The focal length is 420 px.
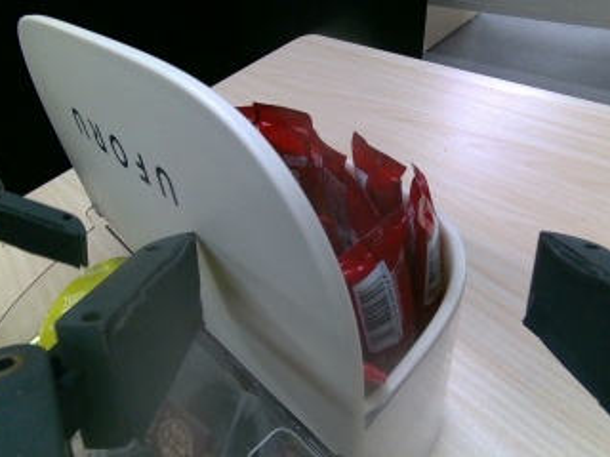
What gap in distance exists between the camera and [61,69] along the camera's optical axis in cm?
12.1

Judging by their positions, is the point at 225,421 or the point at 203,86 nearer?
the point at 203,86

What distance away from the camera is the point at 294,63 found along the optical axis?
0.554 metres

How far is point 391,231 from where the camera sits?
0.112 m

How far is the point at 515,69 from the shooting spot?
62.28 inches

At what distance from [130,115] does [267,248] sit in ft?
0.160

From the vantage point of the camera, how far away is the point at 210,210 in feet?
0.294

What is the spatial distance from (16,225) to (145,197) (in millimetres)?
89

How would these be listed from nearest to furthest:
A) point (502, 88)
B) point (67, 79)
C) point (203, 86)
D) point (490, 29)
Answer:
point (203, 86)
point (67, 79)
point (502, 88)
point (490, 29)

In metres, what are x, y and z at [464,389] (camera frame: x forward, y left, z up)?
(0.226, -0.089, -0.090)

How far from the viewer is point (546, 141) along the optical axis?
1.140ft

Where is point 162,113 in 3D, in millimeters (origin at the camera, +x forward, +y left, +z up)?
(84, 28, 23)

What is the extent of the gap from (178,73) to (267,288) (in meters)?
0.045

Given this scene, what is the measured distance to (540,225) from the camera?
0.949 ft

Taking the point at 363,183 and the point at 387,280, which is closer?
the point at 387,280

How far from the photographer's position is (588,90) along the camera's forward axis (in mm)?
1393

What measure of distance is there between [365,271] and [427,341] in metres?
0.025

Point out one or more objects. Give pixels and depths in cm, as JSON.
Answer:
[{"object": "lid", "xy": [126, 166], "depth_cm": 12.0}]
